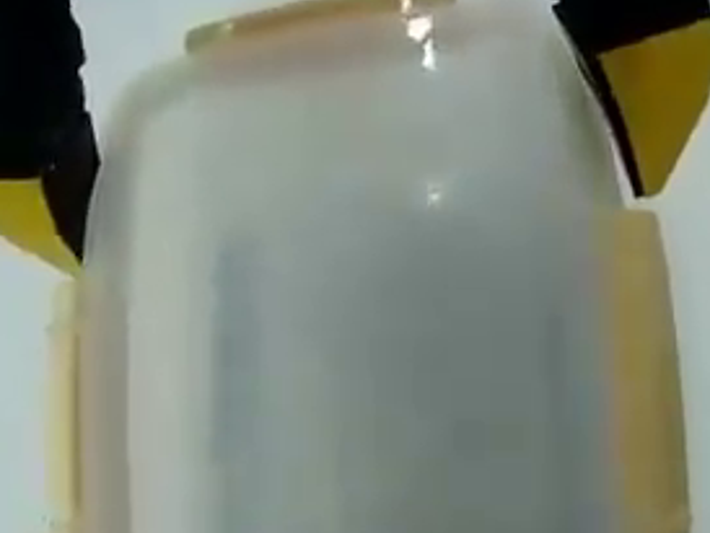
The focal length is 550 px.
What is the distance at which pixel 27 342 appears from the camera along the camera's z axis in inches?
7.79

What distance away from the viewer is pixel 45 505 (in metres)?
0.173

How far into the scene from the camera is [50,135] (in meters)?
0.086

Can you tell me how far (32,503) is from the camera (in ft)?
0.575

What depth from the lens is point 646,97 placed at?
0.075m

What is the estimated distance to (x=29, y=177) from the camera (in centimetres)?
8.6

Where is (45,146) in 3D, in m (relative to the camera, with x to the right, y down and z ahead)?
(-0.054, -0.024, 0.086)

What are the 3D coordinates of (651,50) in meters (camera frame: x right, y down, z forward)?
(0.042, -0.034, 0.068)

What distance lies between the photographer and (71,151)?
0.093m

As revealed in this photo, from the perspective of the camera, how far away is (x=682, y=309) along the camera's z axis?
147mm

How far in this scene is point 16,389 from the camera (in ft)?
0.632
